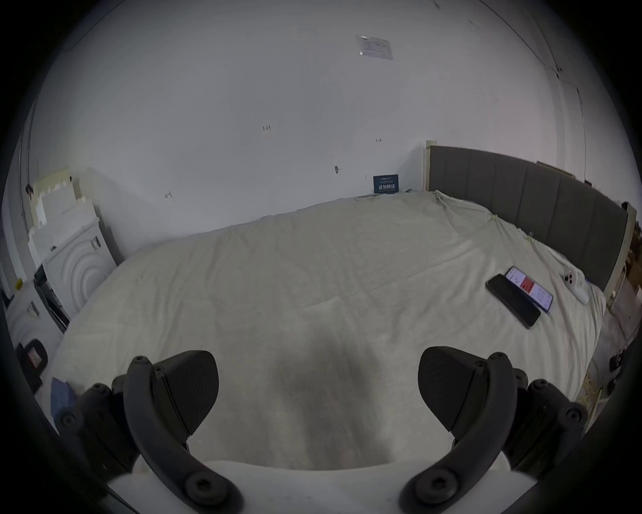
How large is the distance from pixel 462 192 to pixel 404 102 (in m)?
0.651

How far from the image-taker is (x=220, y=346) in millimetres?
304

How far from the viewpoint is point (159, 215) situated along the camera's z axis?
85.9 cm

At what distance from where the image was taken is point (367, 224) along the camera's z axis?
2.219ft

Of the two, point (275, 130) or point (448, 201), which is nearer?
point (448, 201)

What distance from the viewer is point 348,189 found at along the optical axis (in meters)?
1.055

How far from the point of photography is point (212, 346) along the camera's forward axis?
303 millimetres

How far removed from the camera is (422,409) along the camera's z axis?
0.592 feet

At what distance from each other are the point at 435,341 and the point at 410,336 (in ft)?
0.150

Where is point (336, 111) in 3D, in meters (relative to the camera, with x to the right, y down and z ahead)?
(0.080, -0.776, 0.818)

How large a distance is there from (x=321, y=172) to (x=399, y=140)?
535 millimetres

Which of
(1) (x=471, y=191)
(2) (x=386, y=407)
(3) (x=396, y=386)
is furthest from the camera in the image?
(1) (x=471, y=191)

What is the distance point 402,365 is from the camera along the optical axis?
245 millimetres

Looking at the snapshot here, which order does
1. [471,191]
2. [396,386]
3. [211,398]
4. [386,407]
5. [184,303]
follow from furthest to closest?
[471,191] > [184,303] > [396,386] > [386,407] > [211,398]

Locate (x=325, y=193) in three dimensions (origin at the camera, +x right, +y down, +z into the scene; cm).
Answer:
(2.6, -36.2, 103.7)

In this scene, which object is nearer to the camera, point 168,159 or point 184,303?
point 184,303

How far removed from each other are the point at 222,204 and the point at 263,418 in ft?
3.333

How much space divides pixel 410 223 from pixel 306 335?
54.2cm

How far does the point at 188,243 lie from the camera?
0.799 metres

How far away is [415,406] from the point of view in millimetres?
188

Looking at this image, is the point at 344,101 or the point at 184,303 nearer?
the point at 184,303

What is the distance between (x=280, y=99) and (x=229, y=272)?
87.2 cm

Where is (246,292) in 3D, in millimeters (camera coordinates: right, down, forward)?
(-181, 84, 433)
